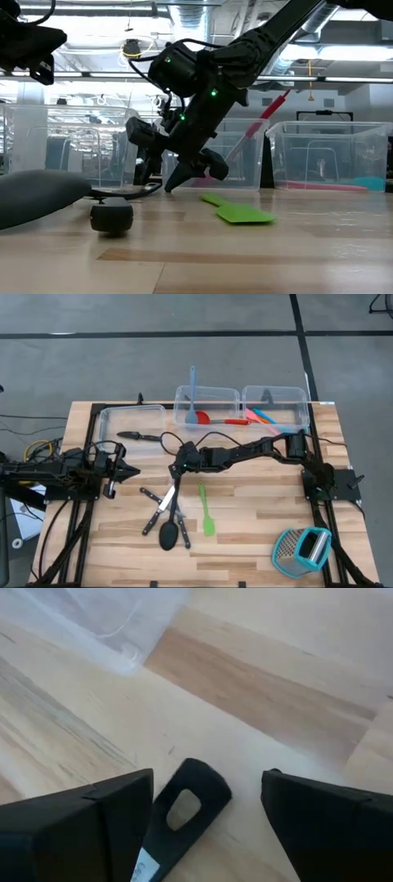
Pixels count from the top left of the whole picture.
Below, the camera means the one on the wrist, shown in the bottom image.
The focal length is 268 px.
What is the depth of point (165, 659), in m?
0.14
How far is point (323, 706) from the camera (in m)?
0.11
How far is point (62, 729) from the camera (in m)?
0.15
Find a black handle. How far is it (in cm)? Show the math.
Location: (178, 812)
Edge pixels: (149, 854), (214, 770)
Apparent size = √((214 - 149)² + (854 - 770)²) = 106 px
Real size ≈ 4.7 cm
Distance from the camera = focal length · real size / apparent size = 268 · 4.7 / 106 = 11.9 cm
